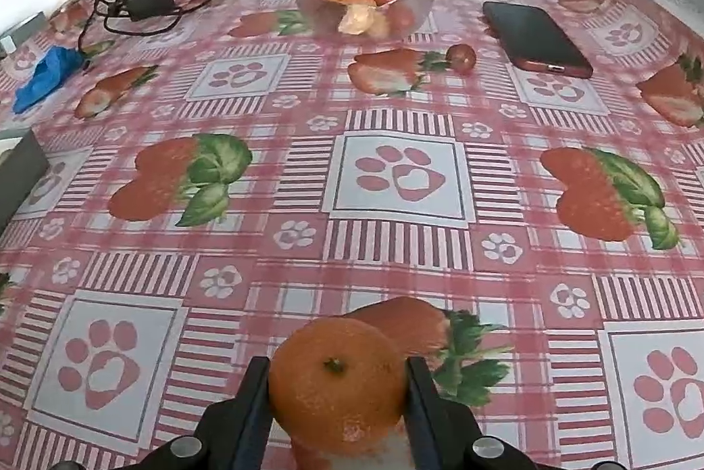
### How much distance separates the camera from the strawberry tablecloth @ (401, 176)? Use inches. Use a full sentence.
Relative to the camera, the strawberry tablecloth @ (401, 176) sits at a depth of 8.4 in.

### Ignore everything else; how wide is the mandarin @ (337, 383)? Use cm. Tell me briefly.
The true width of the mandarin @ (337, 383) is 3.5 cm.

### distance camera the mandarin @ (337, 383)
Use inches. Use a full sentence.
Looking through the camera, the mandarin @ (337, 383) is about 3.8 in away.

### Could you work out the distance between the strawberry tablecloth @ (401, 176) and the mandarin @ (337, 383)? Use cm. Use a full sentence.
In the real scene, the strawberry tablecloth @ (401, 176) and the mandarin @ (337, 383) are separated by 14.3 cm, point to point.

